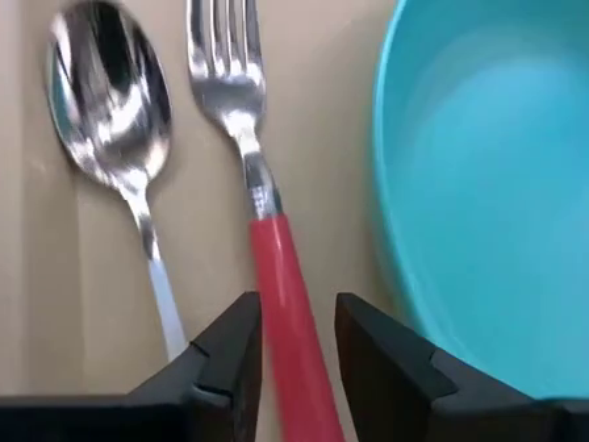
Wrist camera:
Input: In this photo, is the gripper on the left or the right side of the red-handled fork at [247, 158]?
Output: Right
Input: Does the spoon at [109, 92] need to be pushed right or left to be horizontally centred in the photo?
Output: Right
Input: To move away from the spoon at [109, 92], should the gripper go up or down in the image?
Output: Down
